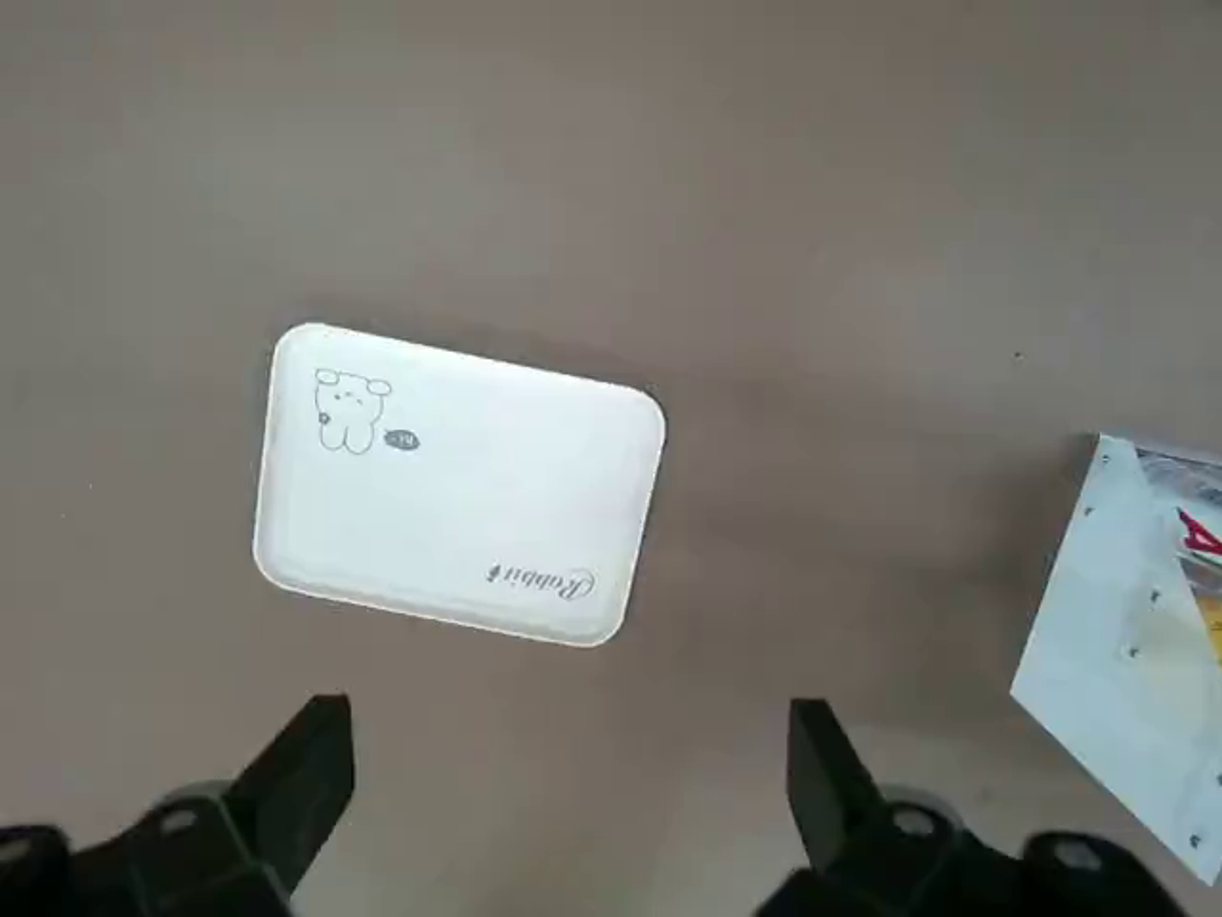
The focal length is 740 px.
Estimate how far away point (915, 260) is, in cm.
56.4
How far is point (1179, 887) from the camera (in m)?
0.689
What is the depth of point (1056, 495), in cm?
60.6
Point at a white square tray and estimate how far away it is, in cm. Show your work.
Pixel: (443, 486)
Opposite edges: (264, 449), (642, 527)
Size in the image = √((642 - 264)² + (527 - 449)²) = 386 px
Physical size ≈ 31.1 cm
Distance = focal length · physical size / size in the image = 740 · 31.1 / 386 = 59.6 cm
